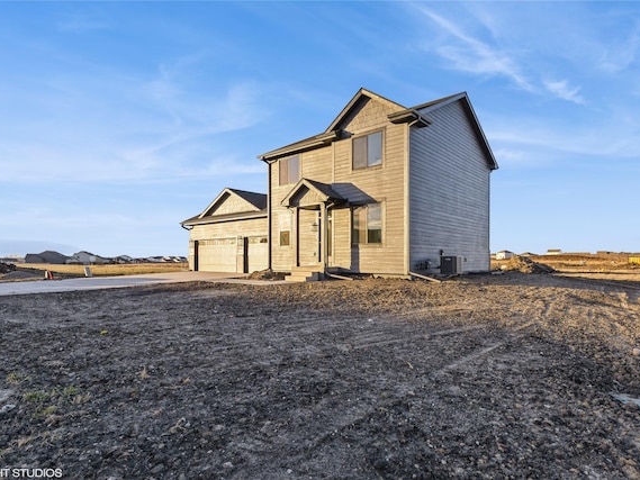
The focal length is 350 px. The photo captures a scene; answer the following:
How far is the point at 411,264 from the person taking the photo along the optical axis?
1319 cm

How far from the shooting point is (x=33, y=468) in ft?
7.33

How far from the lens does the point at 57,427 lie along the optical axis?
108 inches

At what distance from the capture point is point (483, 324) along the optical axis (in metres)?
6.57

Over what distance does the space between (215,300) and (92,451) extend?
294 inches

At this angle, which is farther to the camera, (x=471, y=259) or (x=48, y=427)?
(x=471, y=259)

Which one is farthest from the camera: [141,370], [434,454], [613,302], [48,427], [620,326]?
[613,302]

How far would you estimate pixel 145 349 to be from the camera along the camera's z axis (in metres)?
4.95

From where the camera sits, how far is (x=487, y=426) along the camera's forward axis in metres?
2.69

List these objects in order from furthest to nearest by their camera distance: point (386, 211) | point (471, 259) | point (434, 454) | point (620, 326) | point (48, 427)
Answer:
point (471, 259) > point (386, 211) > point (620, 326) > point (48, 427) > point (434, 454)

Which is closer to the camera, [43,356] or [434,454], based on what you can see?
[434,454]

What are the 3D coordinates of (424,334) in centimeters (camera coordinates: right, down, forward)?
(175, 157, 579)

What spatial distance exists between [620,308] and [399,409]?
8.70m

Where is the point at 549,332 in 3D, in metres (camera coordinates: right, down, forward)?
(3.99, 1.60, 5.95)

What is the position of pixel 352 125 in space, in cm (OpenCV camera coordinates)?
(143, -496, 1507)

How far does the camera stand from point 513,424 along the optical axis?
272cm

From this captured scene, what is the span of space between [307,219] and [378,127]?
206 inches

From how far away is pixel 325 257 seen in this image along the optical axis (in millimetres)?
14665

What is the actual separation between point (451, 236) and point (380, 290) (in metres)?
6.51

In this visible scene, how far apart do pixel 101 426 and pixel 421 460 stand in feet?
7.80

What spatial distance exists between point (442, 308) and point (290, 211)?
1041 cm

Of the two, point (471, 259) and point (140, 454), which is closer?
point (140, 454)

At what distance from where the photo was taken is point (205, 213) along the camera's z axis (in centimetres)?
2396
